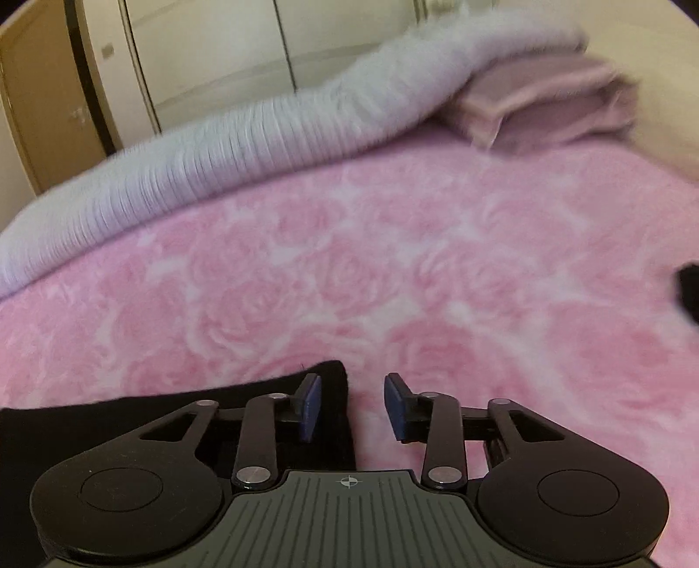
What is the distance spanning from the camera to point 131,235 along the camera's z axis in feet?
1.704

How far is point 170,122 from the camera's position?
4.807 ft

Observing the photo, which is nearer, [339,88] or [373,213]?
[373,213]

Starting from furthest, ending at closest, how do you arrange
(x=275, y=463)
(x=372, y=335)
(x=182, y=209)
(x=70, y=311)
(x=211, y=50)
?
(x=211, y=50) > (x=182, y=209) > (x=70, y=311) > (x=372, y=335) > (x=275, y=463)

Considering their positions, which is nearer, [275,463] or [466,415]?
[275,463]

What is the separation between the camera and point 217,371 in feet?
0.834

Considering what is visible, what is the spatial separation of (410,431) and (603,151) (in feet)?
2.329

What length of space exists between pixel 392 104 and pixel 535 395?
21.01 inches

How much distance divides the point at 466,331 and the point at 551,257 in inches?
5.39

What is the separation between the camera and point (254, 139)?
0.514 m

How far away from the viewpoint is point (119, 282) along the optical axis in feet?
1.335

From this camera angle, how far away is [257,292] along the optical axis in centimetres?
32.2

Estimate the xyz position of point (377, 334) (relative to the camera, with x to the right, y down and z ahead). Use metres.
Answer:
(0.023, 0.024, 0.254)

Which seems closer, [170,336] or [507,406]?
[507,406]

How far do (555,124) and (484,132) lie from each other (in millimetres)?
171

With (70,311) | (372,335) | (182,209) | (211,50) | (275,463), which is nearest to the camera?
(275,463)

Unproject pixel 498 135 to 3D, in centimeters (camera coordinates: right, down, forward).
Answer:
(26.8, -29.9, 48.0)

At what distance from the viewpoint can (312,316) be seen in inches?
11.13

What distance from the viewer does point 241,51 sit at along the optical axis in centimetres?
131.5

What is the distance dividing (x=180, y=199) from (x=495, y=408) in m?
0.614

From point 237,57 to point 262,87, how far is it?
24.2 centimetres

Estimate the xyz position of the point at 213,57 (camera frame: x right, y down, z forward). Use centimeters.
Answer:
(-74.2, -135.4, 129.1)

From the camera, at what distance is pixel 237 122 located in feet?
1.838
